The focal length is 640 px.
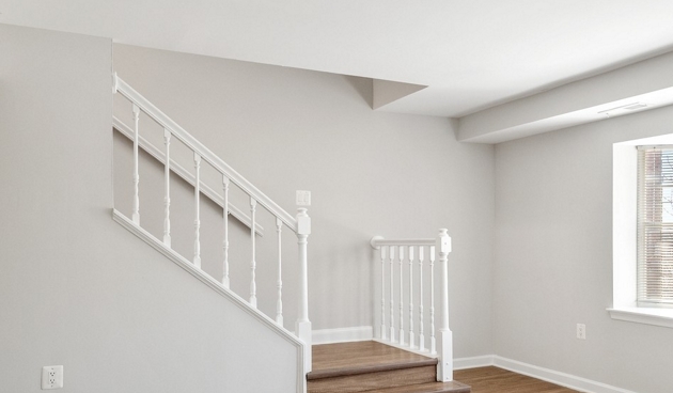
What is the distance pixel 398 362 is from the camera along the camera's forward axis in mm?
4487

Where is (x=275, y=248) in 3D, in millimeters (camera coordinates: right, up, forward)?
(-465, -422, 5210)

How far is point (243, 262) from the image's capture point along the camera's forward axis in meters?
5.04

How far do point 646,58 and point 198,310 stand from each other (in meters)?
3.13

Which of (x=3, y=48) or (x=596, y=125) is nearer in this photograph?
(x=3, y=48)

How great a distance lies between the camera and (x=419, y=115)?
583 cm

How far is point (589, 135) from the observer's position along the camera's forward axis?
4.89m

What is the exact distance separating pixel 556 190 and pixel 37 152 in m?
3.76

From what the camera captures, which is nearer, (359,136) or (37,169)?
(37,169)

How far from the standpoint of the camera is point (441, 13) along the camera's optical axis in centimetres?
324

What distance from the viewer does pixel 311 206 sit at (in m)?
5.40

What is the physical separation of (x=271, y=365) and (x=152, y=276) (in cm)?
92

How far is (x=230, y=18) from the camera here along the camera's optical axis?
350cm

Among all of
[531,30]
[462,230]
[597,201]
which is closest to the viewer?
[531,30]

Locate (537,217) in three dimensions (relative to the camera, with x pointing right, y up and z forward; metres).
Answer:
(1.77, -0.18, 5.45)

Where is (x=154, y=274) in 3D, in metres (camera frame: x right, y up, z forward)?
(-1.03, -0.46, 3.86)

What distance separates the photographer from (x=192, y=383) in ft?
12.8

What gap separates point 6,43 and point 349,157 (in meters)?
2.65

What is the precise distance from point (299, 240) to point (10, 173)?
164cm

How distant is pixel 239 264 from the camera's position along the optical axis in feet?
16.5

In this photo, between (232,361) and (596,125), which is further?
(596,125)

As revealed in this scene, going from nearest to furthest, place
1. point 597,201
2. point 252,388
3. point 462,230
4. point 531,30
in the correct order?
point 531,30
point 252,388
point 597,201
point 462,230

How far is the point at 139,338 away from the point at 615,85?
333cm
